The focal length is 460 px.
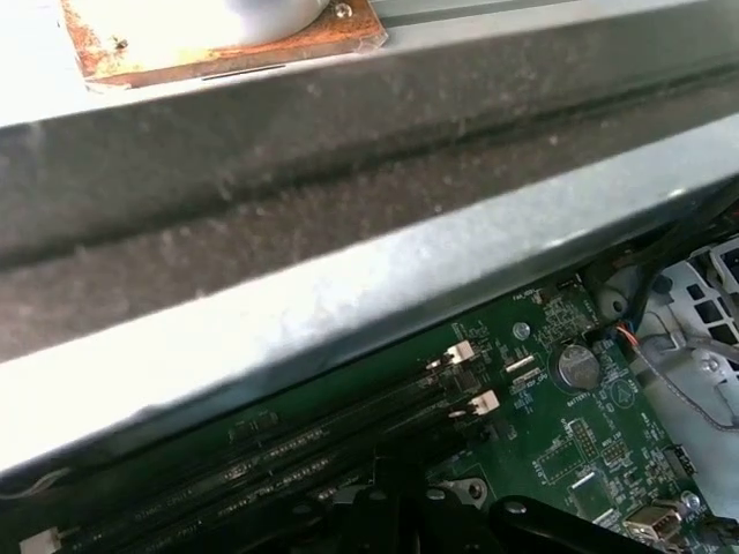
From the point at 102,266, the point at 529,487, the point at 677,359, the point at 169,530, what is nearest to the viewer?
the point at 102,266

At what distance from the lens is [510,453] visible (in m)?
0.18

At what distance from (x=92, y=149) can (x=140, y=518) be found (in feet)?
0.50

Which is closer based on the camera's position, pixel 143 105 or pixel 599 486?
pixel 143 105

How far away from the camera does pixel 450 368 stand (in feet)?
0.59

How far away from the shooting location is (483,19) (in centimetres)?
28.7

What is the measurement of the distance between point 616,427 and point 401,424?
0.10 metres

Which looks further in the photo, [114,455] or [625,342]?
[625,342]

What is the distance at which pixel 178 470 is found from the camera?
15.2 centimetres

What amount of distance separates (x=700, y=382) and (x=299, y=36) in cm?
27.7

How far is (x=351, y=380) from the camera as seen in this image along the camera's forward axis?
0.18 metres

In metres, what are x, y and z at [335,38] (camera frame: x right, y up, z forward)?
(-0.019, 0.133, 0.247)

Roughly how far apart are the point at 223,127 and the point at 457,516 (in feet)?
0.29

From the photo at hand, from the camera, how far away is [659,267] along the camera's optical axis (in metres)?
0.24

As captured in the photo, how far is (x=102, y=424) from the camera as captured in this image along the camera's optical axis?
2.4 cm

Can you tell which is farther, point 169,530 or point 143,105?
point 169,530

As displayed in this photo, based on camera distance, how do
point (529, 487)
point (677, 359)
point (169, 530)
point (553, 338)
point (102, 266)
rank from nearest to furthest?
point (102, 266), point (169, 530), point (529, 487), point (553, 338), point (677, 359)

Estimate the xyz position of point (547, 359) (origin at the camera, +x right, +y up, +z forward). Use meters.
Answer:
(0.078, -0.034, 0.201)

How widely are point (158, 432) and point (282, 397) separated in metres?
0.04

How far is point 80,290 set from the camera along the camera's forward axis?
0.081 ft

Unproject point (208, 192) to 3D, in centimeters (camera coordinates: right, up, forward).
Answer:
(-1.0, 0.6, 2.8)

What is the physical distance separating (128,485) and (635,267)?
260mm

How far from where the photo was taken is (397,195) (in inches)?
1.27
